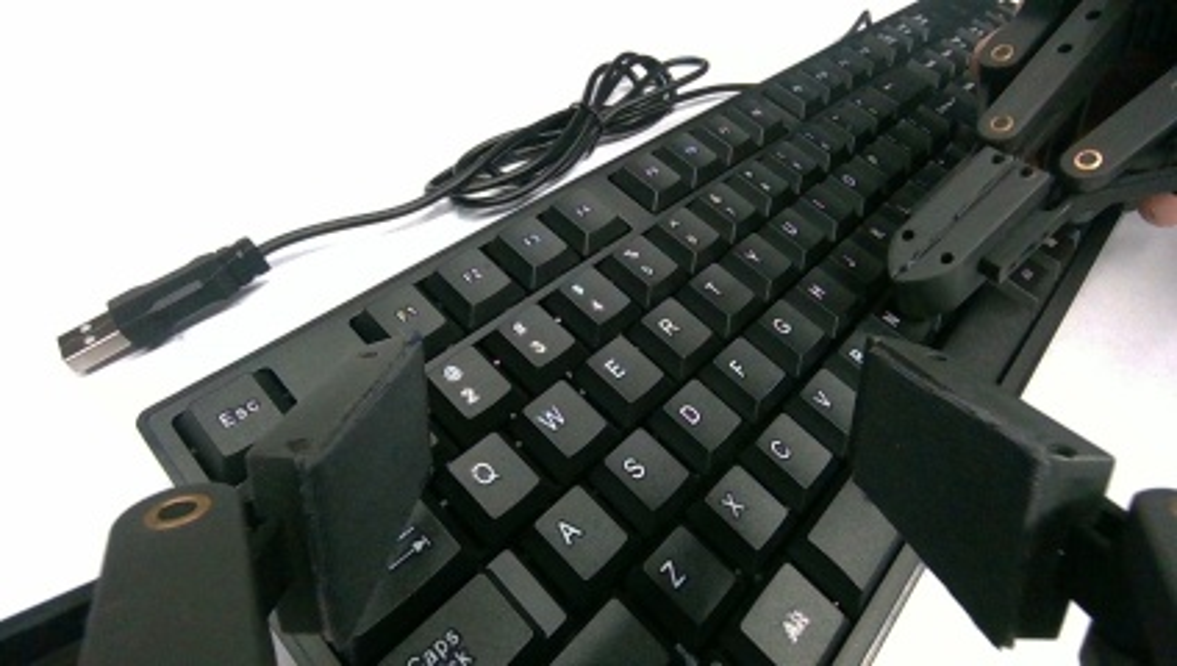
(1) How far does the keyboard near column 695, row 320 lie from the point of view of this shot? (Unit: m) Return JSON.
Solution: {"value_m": 0.148}
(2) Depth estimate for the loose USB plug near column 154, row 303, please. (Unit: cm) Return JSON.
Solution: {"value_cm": 13.8}
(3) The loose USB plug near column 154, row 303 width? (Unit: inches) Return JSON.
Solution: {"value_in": 0.5}
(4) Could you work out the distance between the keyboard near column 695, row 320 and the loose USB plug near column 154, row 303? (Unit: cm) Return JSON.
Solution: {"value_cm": 12.7}
